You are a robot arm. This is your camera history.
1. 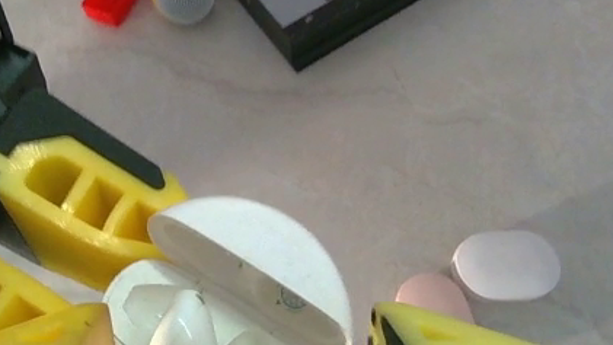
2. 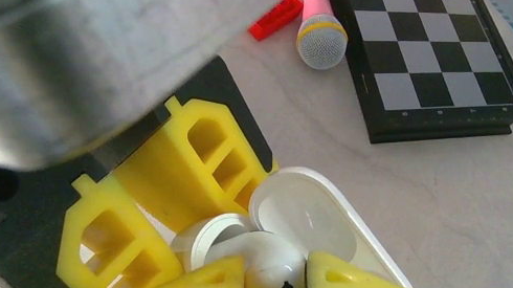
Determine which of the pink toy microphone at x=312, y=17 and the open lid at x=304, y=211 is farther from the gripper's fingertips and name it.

The pink toy microphone.

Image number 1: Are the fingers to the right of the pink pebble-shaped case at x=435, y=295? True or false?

False.

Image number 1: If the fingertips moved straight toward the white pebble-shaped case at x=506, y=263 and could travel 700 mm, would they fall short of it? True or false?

False.

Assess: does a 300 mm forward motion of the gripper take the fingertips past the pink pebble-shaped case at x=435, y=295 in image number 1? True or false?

True.

